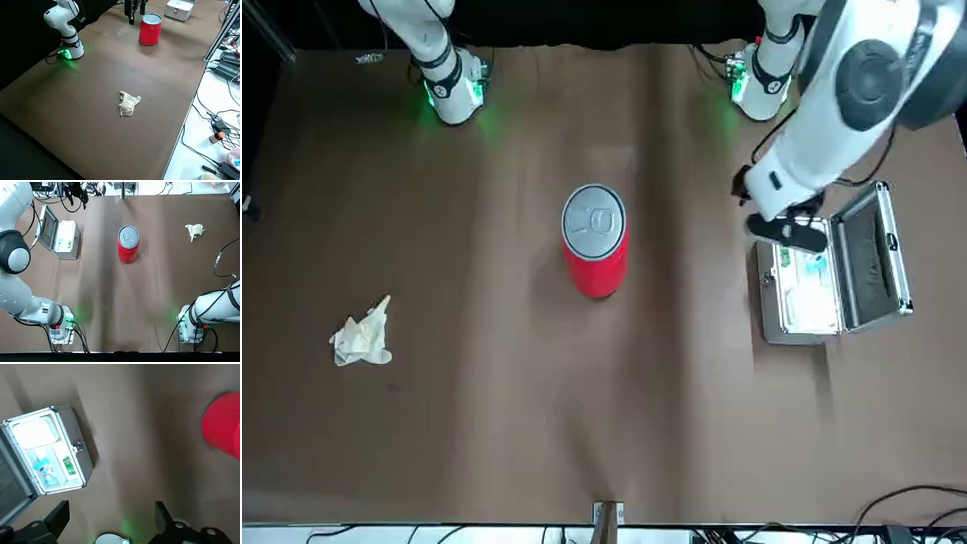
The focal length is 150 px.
Question: find the forward offset of the can located at 223,433 from the fingertips along the approach axis
Measure in cm. Roughly is fine.
Answer: 24 cm.

Question: Which way should you move, and how far in each direction, so you point directly at the can located at 223,433, in cm? Roughly is fine.
Answer: 27 cm to the right; 8 cm up.

